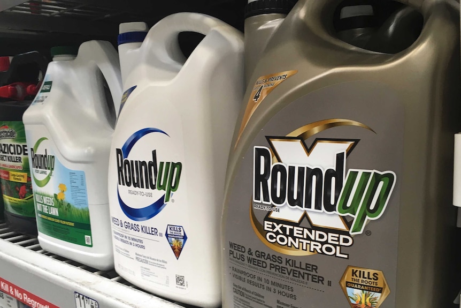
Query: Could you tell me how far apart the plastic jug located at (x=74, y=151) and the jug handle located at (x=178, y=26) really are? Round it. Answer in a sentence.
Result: The distance from the plastic jug located at (x=74, y=151) to the jug handle located at (x=178, y=26) is 21 cm.
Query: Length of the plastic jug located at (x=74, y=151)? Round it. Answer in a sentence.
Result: Taking its longest dimension, the plastic jug located at (x=74, y=151) measures about 28 cm.
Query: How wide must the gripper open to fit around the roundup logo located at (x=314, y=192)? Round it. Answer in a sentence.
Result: From the image, the width of the roundup logo located at (x=314, y=192) is estimated at 12 cm.
